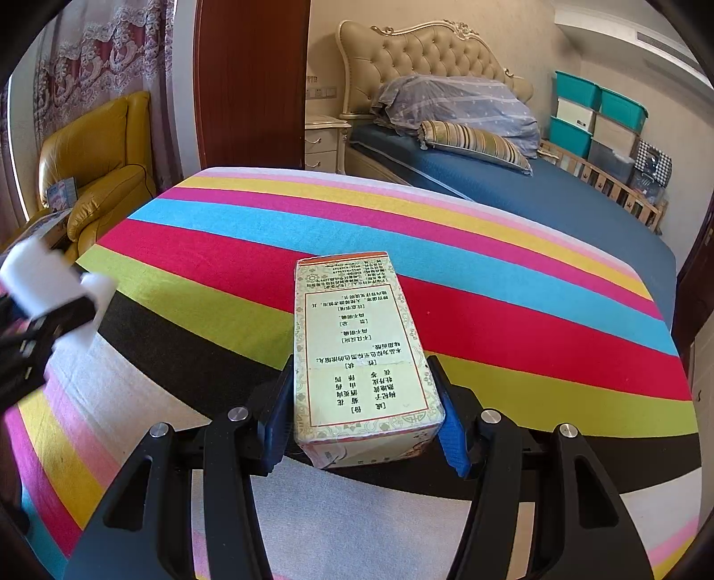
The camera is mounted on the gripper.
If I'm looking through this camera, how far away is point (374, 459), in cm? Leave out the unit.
9.9
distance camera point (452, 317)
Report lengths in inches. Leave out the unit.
7.4
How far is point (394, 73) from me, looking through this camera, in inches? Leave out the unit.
55.8
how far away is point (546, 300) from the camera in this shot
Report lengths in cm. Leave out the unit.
20.8
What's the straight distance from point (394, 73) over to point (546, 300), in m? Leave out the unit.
1.937
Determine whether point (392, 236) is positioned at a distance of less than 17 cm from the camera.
Nope.
